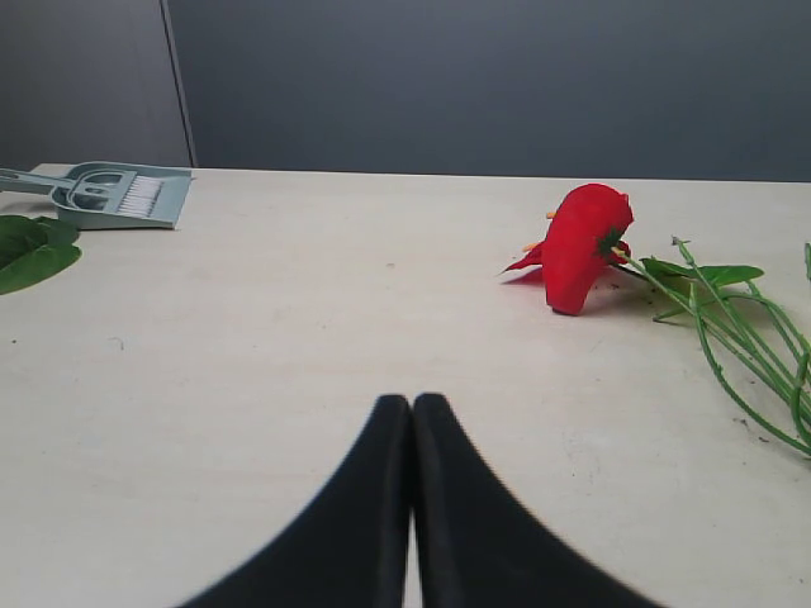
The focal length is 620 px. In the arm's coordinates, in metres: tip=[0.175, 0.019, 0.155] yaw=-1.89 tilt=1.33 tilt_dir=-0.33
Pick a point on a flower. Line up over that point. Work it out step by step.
Flower: at (579, 243)
Going straight down, the gripper lands: below the image
Error right in the image: about 0.122 m
Error up in the image: about 0.281 m
Image right, in the arm's axes = (cos(yaw), sin(yaw)) = (cos(-1.89), sin(-1.89)) = (-0.314, -0.949)
Image up, in the arm's axes = (-sin(yaw), cos(yaw)) = (0.949, -0.314)
Move = error right * image right + error up * image up = 0.122 * (-0.314, -0.949) + 0.281 * (0.949, -0.314) = (0.228, -0.204) m
New position = tip + move = (0.175, 0.019) + (0.228, -0.204) = (0.403, -0.185) m
Distance to move = sqrt(0.228^2 + (-0.204)^2) = 0.306 m
Lined up already (within 0.02 m)? 0.306 >= 0.02, so no
